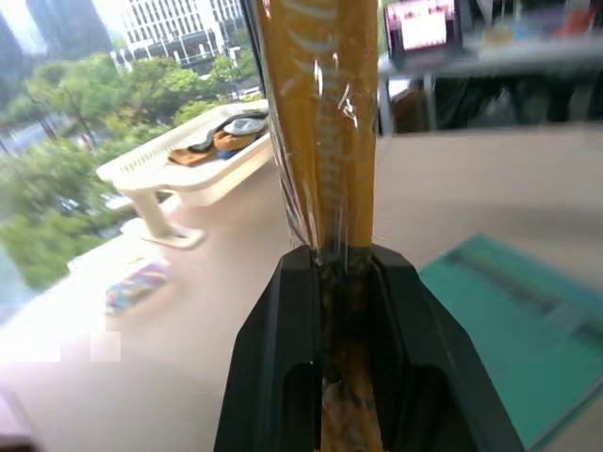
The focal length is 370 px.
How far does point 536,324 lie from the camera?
29.8 centimetres

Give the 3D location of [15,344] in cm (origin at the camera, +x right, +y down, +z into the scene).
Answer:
(-33.5, 13.8, 43.0)

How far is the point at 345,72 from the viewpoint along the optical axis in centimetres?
7.2

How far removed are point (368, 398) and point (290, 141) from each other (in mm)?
58

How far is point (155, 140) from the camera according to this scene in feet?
2.00

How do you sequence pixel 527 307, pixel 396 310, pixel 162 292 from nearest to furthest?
1. pixel 396 310
2. pixel 527 307
3. pixel 162 292

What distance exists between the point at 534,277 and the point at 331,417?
1.077 feet

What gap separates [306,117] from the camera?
7.4 centimetres

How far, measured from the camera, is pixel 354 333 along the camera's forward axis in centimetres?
8.1

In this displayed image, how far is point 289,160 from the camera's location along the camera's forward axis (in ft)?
0.26

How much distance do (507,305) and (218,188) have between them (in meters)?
0.37

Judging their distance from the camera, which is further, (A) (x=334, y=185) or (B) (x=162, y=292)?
(B) (x=162, y=292)

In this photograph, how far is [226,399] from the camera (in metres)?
0.06

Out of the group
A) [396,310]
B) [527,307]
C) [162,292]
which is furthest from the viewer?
[162,292]

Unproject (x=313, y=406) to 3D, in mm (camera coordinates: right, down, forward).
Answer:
(2, 30, 61)

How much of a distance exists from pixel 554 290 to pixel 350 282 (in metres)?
0.33

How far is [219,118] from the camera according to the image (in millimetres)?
662

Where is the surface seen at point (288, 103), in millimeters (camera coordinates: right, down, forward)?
(-3, -25, 75)

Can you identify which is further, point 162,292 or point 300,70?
point 162,292

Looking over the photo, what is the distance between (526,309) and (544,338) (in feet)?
0.10

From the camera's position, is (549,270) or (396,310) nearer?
(396,310)

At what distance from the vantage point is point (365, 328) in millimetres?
81

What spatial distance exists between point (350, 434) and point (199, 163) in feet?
1.72
